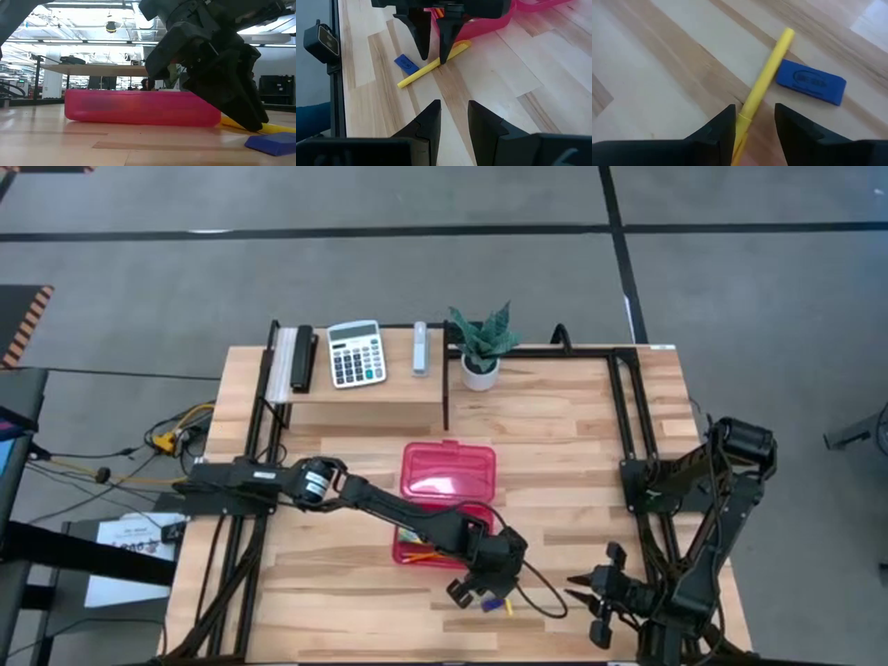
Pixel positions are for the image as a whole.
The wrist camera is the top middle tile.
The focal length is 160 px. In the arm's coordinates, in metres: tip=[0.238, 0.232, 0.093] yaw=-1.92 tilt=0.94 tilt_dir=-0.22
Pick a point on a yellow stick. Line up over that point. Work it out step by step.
Yellow stick: pixel (422, 73)
Where the gripper would land: (460, 138)
Gap right in the image ≈ -0.052 m
Gap up in the image ≈ 0.096 m
Image right, in the arm's axes = (cos(yaw), sin(yaw)) = (cos(-1.92), sin(-1.92)) = (-0.342, -0.940)
Image up, in the arm's axes = (-sin(yaw), cos(yaw)) = (0.940, -0.342)
Move = gap right × image right + gap up × image up = -0.052 × (-0.342, -0.940) + 0.096 × (0.940, -0.342) = (0.108, 0.016) m
New position = tip + move = (0.238, 0.232) + (0.108, 0.016) = (0.346, 0.248) m
Distance to move = √(0.108² + 0.016²) = 0.109 m
Lined up already (within 0.02 m)? 0.109 ≥ 0.02, so no
